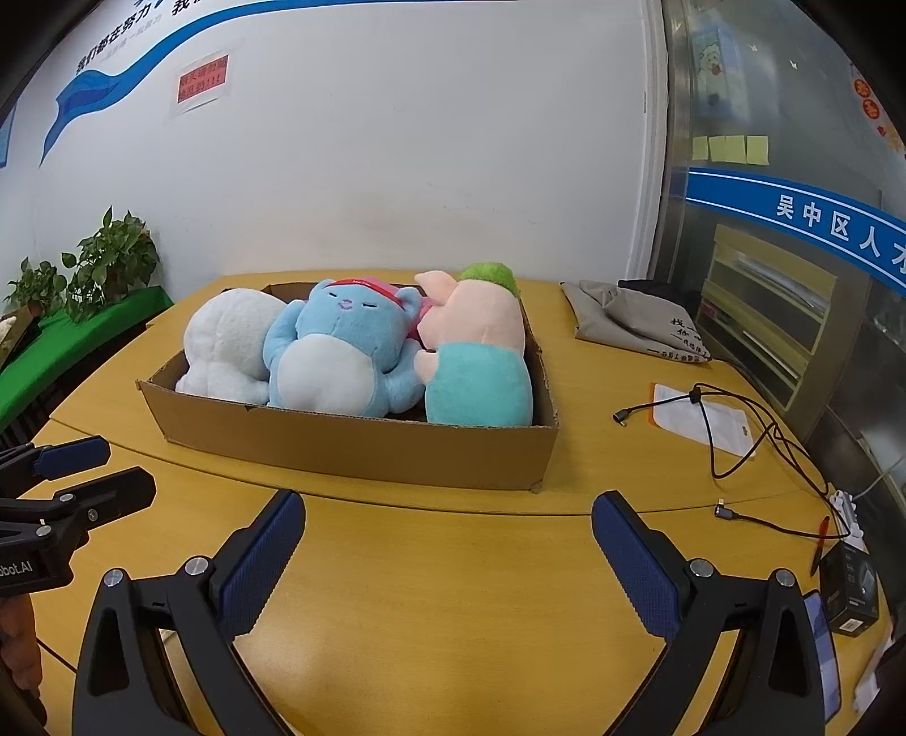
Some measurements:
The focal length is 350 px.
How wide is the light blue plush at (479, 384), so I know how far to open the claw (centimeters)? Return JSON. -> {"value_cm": 9.0}
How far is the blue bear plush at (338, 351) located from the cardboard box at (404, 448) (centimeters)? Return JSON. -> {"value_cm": 11.0}
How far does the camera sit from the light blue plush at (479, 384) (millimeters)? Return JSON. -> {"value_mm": 289}
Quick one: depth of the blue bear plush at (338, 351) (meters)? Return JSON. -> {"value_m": 0.314}
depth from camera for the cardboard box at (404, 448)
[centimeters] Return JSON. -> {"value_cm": 29.1}
